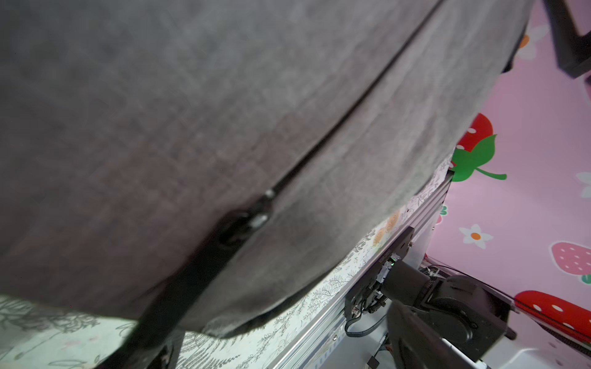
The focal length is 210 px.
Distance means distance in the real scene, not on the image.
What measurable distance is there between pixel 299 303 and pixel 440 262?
0.58 metres

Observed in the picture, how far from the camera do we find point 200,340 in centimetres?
13.8

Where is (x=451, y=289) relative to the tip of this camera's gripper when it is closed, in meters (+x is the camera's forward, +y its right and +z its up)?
(0.175, 0.209, -0.077)

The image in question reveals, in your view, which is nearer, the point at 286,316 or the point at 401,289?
the point at 286,316

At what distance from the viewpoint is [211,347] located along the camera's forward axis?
0.487 feet

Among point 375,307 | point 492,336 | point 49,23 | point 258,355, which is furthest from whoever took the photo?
point 375,307

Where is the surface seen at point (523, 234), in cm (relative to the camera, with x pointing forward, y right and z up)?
(43.9, 49.5, -9.7)

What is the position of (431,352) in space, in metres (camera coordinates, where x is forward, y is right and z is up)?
(0.066, 0.045, -0.050)

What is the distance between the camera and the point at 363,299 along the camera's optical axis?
1.052 feet

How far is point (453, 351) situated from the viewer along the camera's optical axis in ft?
0.21

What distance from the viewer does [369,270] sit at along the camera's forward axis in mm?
316

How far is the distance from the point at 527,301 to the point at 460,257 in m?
0.14

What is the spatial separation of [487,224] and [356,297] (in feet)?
1.35

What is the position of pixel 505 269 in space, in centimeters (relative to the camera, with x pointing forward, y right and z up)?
(49.0, 50.8, -18.6)

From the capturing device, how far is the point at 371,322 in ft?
1.31

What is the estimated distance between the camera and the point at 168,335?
81mm

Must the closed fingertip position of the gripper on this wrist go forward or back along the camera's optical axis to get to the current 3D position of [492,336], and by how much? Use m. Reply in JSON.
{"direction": "forward", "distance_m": 0.140}

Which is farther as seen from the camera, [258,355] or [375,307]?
[375,307]

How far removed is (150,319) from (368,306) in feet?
1.17

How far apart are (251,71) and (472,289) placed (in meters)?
0.35

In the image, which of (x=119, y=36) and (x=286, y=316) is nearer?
(x=119, y=36)

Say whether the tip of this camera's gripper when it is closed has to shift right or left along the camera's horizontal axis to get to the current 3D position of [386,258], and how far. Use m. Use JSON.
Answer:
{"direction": "right", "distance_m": 0.155}

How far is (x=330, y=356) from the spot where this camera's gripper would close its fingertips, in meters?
0.34

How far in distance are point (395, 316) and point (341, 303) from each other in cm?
23.2

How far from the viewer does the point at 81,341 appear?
0.09 meters

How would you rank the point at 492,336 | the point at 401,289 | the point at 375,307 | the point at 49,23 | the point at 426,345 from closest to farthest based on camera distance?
the point at 49,23, the point at 426,345, the point at 492,336, the point at 401,289, the point at 375,307

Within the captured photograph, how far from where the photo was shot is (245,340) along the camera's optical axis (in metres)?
0.17
